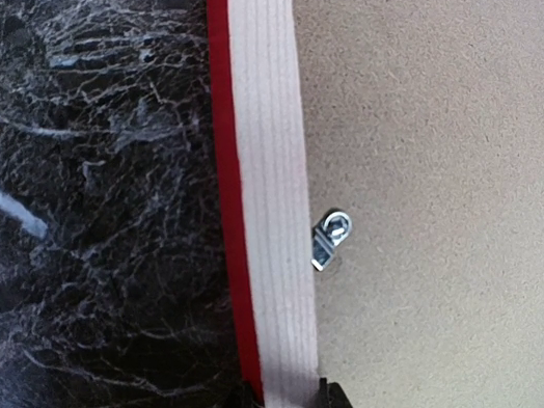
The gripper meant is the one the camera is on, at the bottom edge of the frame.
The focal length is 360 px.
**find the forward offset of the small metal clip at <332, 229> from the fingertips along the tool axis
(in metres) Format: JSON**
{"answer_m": 0.023}

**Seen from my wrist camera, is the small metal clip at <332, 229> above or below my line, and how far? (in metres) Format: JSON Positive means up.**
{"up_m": 0.043}

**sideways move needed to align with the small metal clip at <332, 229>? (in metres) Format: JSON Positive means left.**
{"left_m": -0.012}

